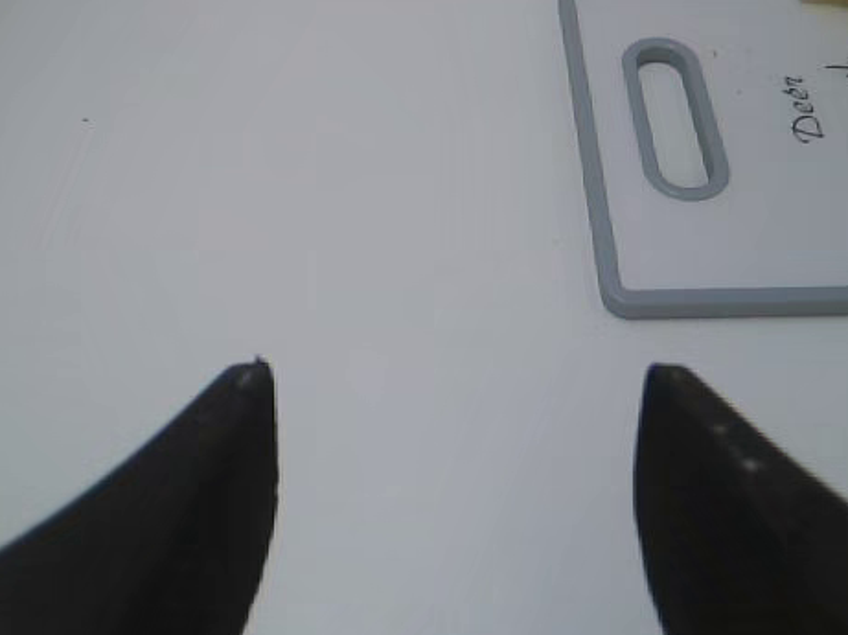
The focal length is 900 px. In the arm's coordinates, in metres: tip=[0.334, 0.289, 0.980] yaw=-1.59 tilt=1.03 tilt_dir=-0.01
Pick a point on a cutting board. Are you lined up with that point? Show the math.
Cutting board: pixel (762, 146)
Spot straight below the gripper: below the picture
Offset right in the picture ≈ 0.150 m
Offset up in the picture ≈ 0.243 m
Picture right, in the arm's axes = (cos(yaw), sin(yaw)) = (cos(-1.59), sin(-1.59)) = (-0.019, -1.000)
Picture up, in the arm's axes = (-sin(yaw), cos(yaw)) = (1.000, -0.019)
Move = offset right · picture right + offset up · picture up = 0.150 · (-0.019, -1.000) + 0.243 · (1.000, -0.019) = (0.240, -0.155) m
Target = tip + move = (0.334, 0.289) + (0.240, -0.155) = (0.574, 0.134) m
Length of the move = √(0.240² + (-0.155)²) = 0.286 m
Lined up (within 0.02 m)? 0.286 ≥ 0.02, so no
